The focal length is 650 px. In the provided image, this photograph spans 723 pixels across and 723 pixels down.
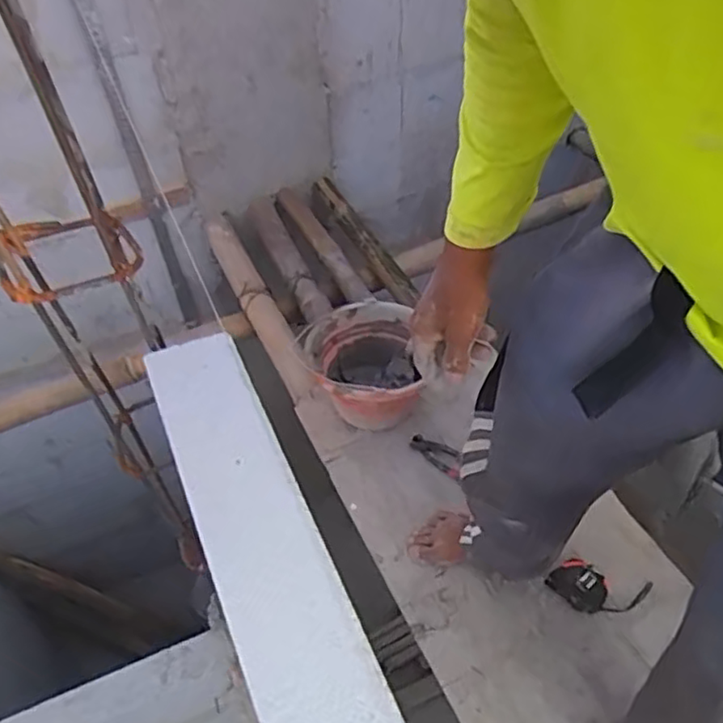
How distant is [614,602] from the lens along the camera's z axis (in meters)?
1.08

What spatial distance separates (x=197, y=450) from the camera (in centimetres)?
47.4

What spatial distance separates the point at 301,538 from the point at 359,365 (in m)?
0.89

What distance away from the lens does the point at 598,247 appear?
20.43 inches

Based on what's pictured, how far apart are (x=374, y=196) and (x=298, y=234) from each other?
1.366ft

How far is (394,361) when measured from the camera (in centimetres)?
131.6

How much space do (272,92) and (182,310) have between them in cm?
67.6

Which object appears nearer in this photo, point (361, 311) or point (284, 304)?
point (361, 311)

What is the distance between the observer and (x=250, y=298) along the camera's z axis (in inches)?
60.17

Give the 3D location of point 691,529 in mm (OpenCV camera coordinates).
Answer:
(703, 357, 1378)

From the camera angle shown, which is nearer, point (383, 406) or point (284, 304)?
point (383, 406)

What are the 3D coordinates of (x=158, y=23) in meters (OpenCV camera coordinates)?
(-0.417, -0.693, 1.328)

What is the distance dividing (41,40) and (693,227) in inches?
50.07

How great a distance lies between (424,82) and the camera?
5.640ft

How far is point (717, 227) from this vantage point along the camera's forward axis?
26.6 cm

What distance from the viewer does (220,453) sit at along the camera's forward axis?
473 mm

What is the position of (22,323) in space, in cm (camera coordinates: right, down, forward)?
(-83.6, -9.5, 159.6)

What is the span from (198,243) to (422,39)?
82.8 cm

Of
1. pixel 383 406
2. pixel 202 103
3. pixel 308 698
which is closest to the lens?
pixel 308 698

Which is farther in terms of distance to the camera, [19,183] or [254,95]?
[254,95]

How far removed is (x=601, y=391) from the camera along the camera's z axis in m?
0.51

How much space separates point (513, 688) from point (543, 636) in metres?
0.10

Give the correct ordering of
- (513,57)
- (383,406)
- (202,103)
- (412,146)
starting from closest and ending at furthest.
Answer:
(513,57) < (383,406) < (202,103) < (412,146)
